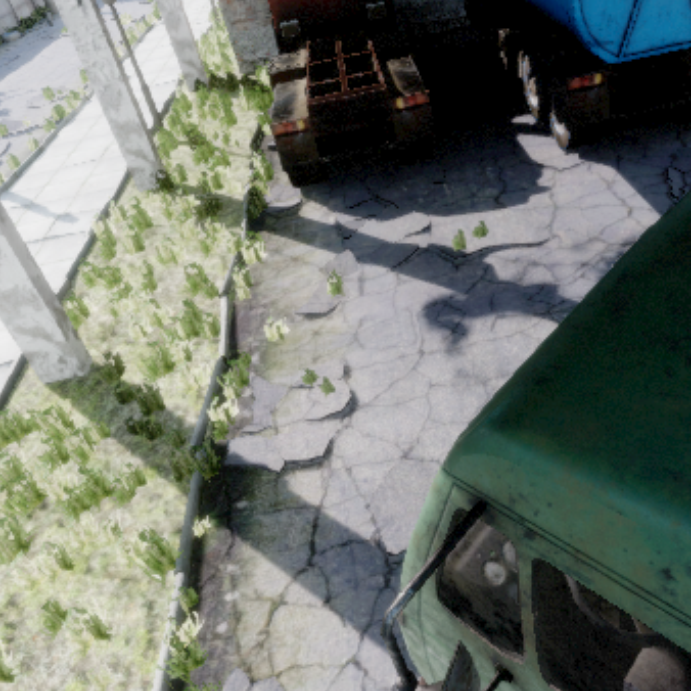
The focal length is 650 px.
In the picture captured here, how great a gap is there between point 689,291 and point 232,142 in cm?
1388

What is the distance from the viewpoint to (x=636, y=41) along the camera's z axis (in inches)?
363

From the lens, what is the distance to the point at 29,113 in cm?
2108

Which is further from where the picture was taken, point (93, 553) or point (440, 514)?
point (93, 553)

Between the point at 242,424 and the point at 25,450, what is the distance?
104 inches

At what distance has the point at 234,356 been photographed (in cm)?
866

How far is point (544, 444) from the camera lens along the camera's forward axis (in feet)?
5.71

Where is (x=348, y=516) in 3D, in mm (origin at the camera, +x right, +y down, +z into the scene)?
(62, 1573, 6321)

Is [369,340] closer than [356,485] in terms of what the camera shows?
No

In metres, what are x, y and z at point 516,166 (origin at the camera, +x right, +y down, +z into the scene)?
(3.04, -3.17, 11.08)

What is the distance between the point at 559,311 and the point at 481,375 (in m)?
1.42

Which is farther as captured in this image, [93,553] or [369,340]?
[369,340]

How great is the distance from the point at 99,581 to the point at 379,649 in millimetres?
2782

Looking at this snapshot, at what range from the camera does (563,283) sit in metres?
8.26

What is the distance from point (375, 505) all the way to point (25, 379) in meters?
5.66

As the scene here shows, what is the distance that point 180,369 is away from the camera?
802 cm

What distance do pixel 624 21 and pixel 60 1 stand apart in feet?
31.5

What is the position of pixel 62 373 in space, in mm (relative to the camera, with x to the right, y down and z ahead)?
(-3689, 318, 9088)

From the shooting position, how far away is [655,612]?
160cm

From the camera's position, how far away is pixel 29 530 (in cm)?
718

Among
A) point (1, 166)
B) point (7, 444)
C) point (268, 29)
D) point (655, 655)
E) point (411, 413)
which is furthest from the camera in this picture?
point (268, 29)

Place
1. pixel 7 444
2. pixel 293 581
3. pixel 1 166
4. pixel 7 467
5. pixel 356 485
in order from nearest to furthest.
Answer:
pixel 293 581 < pixel 356 485 < pixel 7 467 < pixel 7 444 < pixel 1 166

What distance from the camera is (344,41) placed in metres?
14.4
